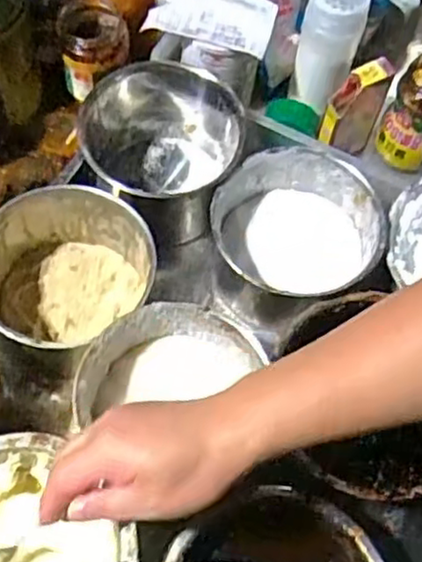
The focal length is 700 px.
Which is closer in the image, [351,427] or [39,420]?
[351,427]

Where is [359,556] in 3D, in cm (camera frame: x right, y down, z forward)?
(11.4, 21.2, 53.8)

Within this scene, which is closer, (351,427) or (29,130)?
(351,427)

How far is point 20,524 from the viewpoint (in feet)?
1.869

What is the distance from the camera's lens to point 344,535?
0.539 m

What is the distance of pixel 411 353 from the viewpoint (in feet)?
1.371

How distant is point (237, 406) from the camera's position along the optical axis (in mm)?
428

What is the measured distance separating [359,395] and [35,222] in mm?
369

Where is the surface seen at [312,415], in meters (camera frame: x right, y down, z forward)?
(0.061, 0.081, 0.422)

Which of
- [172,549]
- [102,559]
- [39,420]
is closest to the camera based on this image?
[172,549]

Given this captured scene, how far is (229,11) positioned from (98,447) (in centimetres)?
47.3

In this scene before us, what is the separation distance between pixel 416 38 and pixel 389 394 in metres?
0.528

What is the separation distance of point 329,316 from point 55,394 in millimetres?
259

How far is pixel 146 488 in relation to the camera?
40.7 centimetres

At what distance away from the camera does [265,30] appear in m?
0.708

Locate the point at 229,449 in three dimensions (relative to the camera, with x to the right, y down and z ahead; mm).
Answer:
(11, 101, 417)

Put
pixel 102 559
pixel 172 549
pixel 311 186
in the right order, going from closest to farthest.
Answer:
pixel 172 549
pixel 102 559
pixel 311 186

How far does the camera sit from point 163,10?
698 millimetres

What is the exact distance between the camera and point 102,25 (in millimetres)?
755

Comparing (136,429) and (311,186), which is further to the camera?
(311,186)

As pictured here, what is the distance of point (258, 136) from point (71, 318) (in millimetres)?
267

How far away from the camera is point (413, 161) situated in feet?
2.460

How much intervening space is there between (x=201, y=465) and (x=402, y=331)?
144mm
